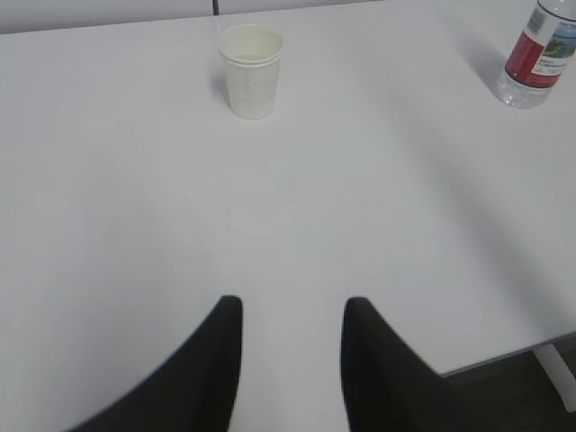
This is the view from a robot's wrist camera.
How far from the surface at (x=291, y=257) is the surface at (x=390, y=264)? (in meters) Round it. 0.09 meters
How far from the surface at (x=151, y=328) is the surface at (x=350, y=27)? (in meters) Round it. 0.51 meters
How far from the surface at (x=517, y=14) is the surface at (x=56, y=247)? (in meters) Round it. 0.73 meters
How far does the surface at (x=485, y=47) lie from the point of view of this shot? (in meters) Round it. 0.64 meters
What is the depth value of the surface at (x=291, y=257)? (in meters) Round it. 0.40 meters
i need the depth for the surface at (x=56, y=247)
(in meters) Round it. 0.40 meters
